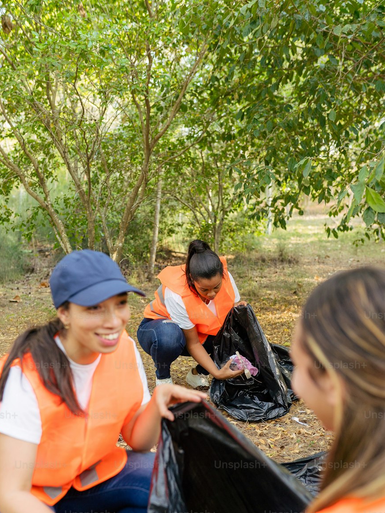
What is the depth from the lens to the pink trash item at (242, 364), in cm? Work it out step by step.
Opposite edges: (230, 356), (254, 376)
Real size parallel to the image plane ≈ 20.6 cm
Size in the image = √((254 − 230)² + (376 − 356)²) = 31 px
Focal length ≈ 520 px
Distance = focal length × real size / size in the image = 520 × 20.6 / 31 = 345.5 cm
